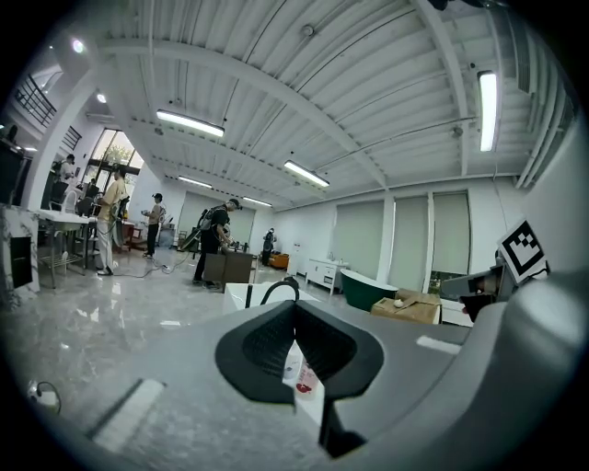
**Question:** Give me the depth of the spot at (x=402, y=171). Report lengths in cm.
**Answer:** Somewhere near 236.5 cm.

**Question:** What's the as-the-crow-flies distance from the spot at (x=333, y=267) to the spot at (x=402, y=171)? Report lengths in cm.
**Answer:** Best guess: 271.6 cm.

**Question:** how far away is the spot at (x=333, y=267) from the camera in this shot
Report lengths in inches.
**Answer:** Approximately 131.6 in.

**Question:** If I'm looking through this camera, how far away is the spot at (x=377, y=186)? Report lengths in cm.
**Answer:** Roughly 301.1 cm.

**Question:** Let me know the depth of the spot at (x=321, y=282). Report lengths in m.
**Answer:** The spot at (x=321, y=282) sits about 3.524 m away.

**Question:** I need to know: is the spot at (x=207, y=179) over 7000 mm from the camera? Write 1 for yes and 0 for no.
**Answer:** 0

